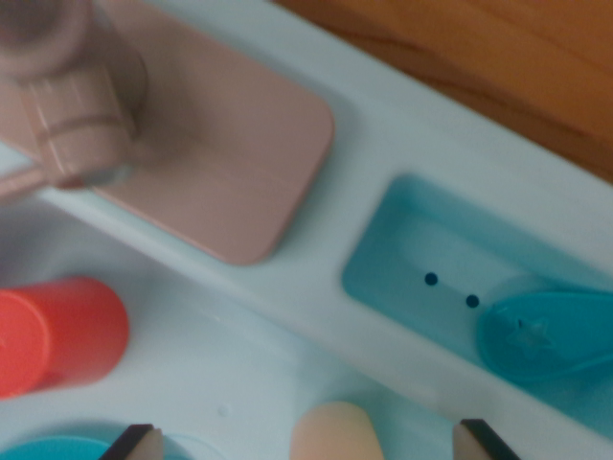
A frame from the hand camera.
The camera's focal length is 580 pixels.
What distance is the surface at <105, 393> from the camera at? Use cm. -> It's 21.8 cm away.
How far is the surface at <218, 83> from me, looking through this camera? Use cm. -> It's roughly 14.8 cm from the lens.
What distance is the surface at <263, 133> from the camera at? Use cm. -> Estimated at 14.8 cm.
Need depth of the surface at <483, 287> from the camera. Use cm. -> 20.6 cm, roughly.
